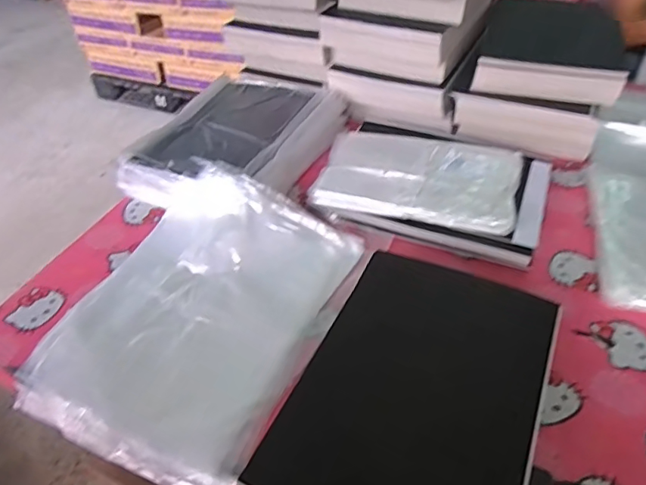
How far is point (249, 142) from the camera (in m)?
0.984
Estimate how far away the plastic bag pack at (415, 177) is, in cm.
91.8
